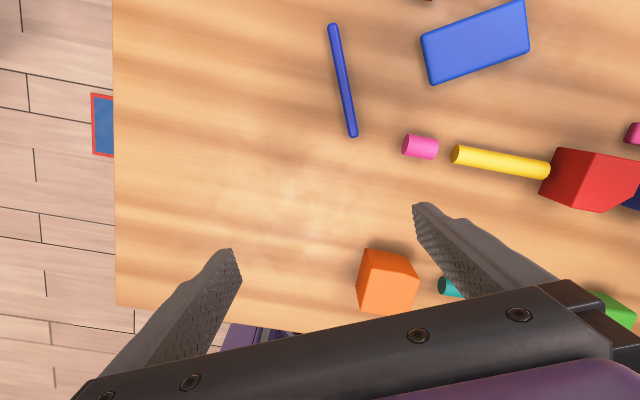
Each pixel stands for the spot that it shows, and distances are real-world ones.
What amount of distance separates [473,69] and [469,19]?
1.58 inches

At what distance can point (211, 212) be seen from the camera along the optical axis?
313 mm

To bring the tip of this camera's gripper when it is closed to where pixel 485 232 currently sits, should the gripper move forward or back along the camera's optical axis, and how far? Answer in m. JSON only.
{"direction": "back", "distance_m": 0.063}

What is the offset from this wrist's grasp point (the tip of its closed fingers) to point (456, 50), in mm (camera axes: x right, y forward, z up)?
(116, 78, 157)

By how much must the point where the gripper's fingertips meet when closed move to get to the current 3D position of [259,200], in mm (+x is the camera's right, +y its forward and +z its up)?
(-65, 125, 26)

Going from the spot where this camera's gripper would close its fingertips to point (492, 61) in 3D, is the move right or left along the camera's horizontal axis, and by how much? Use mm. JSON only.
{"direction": "right", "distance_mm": 149}

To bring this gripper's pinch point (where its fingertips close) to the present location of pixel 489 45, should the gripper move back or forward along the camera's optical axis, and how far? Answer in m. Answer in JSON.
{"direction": "forward", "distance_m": 0.077}

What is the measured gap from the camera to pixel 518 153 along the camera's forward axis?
29.6 cm

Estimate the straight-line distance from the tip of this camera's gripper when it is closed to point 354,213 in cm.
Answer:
13.5

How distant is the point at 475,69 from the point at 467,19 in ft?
0.135

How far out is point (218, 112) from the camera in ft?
0.929

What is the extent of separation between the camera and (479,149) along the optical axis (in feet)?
0.929

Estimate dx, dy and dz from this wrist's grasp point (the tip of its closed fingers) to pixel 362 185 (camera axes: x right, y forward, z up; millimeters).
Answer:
(41, 121, 42)

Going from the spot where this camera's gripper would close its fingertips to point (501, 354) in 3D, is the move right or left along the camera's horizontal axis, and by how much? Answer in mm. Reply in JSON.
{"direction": "right", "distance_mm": 30}

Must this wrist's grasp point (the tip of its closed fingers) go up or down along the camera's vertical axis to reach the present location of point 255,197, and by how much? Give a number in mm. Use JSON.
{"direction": "up", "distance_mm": 30}

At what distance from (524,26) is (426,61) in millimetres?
85

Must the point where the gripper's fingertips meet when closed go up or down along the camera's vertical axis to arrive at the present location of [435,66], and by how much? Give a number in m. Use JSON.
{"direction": "up", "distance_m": 0.145}

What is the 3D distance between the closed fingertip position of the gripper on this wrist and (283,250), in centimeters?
15.1

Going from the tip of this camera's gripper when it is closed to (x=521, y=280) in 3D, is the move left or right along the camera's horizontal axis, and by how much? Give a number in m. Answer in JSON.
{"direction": "right", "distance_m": 0.056}

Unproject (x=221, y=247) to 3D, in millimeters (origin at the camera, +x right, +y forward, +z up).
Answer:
(-106, 324, -51)
